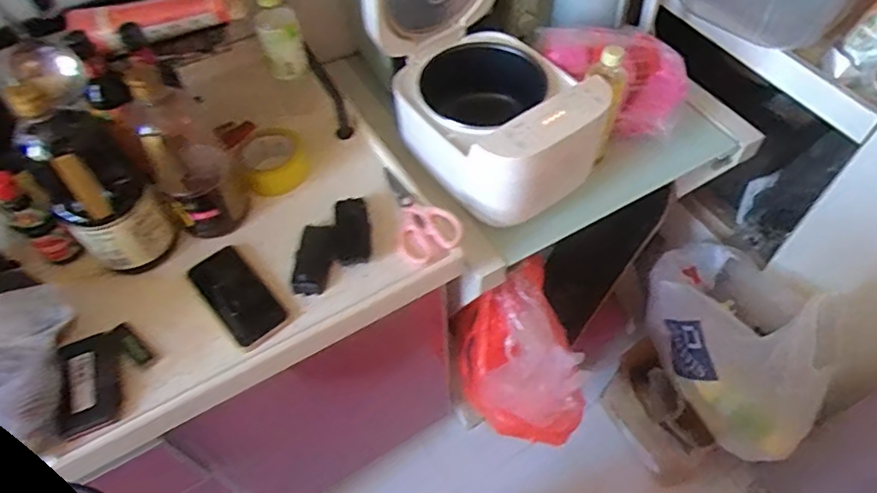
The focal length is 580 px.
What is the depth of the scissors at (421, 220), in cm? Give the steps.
Edge pixels: (385, 174), (463, 228)
Real size across the line of sight ≈ 13.9 cm
Apparent size = √((463 - 385)² + (228 - 174)²) = 95 px
Distance from the camera = focal length × real size / apparent size = 580 × 13.9 / 95 = 84.9 cm
